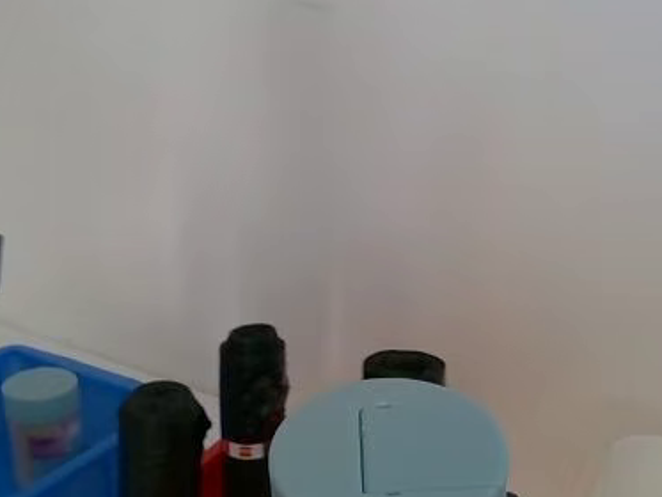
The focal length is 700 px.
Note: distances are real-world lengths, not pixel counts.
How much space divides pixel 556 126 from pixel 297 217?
8.55 inches

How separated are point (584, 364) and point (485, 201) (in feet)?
0.450

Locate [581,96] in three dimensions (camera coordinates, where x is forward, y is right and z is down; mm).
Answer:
(450, 161, -97)

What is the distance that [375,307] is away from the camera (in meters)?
0.559

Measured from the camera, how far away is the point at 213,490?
448mm

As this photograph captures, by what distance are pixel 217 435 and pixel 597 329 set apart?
1.024ft

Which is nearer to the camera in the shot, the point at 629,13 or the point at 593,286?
the point at 629,13

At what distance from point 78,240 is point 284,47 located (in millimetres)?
301

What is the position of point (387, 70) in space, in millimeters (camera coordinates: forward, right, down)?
(511, 41, -127)

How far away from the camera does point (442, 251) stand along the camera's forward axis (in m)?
0.521

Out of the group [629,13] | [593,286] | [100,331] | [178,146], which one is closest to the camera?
[629,13]

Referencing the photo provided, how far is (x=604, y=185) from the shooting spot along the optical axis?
0.454 m

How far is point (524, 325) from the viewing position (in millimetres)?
502

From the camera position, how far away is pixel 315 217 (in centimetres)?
56.8

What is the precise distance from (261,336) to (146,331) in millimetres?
309

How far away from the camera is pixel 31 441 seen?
1.615 feet

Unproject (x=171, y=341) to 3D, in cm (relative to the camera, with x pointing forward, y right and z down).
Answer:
(67.7, -15.3, 9.0)

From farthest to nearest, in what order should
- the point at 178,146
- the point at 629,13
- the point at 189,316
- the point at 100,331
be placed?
1. the point at 100,331
2. the point at 189,316
3. the point at 178,146
4. the point at 629,13

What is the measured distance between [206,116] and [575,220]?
310mm

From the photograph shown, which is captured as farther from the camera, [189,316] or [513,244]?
[189,316]

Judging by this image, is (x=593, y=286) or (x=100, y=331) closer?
(x=593, y=286)

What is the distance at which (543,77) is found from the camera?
459 millimetres

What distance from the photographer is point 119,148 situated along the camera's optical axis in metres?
0.648
